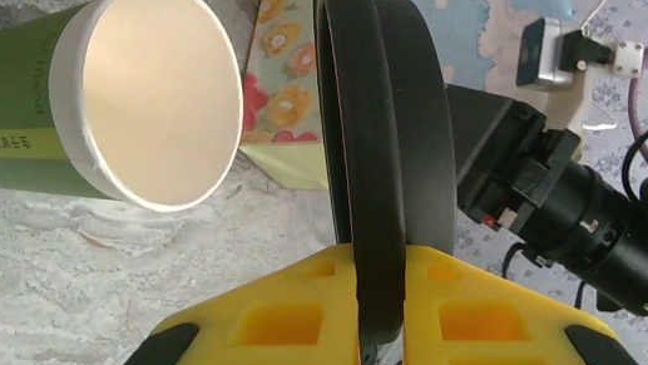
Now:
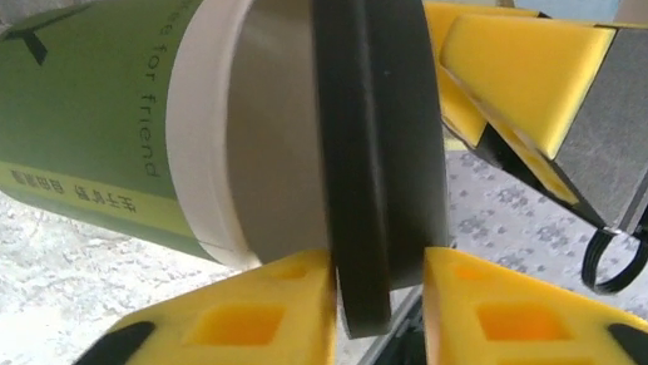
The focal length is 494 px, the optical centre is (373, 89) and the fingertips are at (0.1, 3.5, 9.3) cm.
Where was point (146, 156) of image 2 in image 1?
[35, 100]
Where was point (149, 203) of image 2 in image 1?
[38, 136]
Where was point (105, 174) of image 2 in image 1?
[9, 123]
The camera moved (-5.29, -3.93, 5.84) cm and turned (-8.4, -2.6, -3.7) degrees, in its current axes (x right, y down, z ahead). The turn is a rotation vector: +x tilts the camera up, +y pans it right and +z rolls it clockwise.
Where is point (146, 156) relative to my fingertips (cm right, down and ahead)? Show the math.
Match in image 1: (35, 100)
Lens distortion: small
Without the rotation = (35, 100) rotated by (8.4, 2.6, 3.7) degrees = (66, 7)
Shift in y = 7 − 156 = -149 px
Pixels from centre = 7 − 89 = -82 px
Depth = (focal length × move down − pixels from centre × move ahead) ÷ shift = (494 × (-3.93) − (-82) × 5.84) ÷ (-149) = (-1941.42 − (-478.88)) ÷ (-149) = -1462.54 ÷ (-149) = 9.8 cm
Right of the camera = (x − centre x) × depth ÷ focal length = (146 − 373) × 9.8 ÷ 494 = -4.5 cm
Down from the camera = (y − centre y) × depth ÷ focal length = (156 − 89) × 9.8 ÷ 494 = 1.3 cm
Offset = (right, down, depth) − fingertips = (-4.5, 1.3, 9.8) − (0.1, 3.5, 9.3) = (-4.6, -2.2, 0.5) cm
Between the fingers? maybe
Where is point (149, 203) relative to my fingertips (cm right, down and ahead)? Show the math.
Match in image 1: (38, 136)
Lens distortion: small
Without the rotation = (38, 136) rotated by (8.4, 2.6, 3.7) degrees = (70, 43)
Shift in y = 43 − 203 = -160 px
Pixels from centre = 43 − 89 = -46 px
Depth = (focal length × move down − pixels from centre × move ahead) ÷ shift = (494 × (-3.93) − (-46) × 5.84) ÷ (-160) = (-1941.42 − (-268.64)) ÷ (-160) = -1672.78 ÷ (-160) = 10.5 cm
Right of the camera = (x − centre x) × depth ÷ focal length = (149 − 373) × 10.5 ÷ 494 = -4.8 cm
Down from the camera = (y − centre y) × depth ÷ focal length = (203 − 89) × 10.5 ÷ 494 = 2.4 cm
Offset = (right, down, depth) − fingertips = (-4.8, 2.4, 10.5) − (0.1, 3.5, 9.3) = (-4.9, -1.1, 1.2) cm
Between the fingers? maybe
